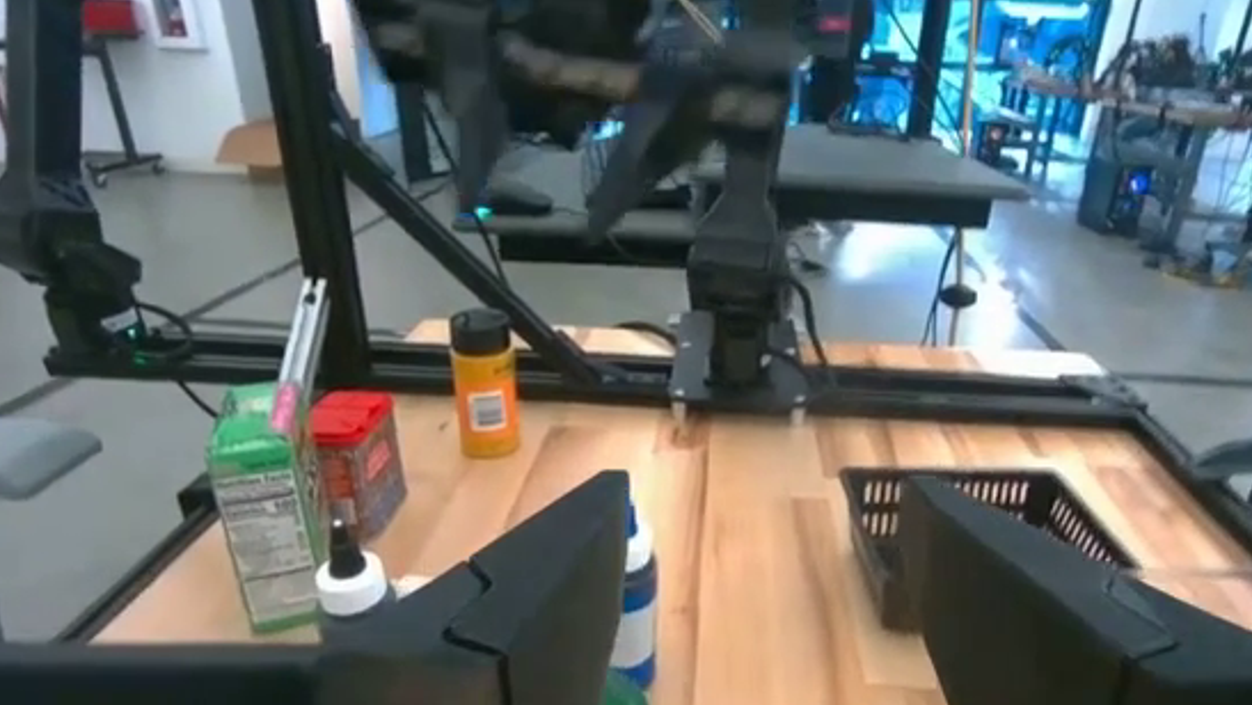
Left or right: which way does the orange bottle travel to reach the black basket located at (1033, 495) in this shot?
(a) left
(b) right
b
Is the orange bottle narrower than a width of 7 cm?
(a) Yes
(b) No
a
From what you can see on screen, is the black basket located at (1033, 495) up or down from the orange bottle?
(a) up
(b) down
b
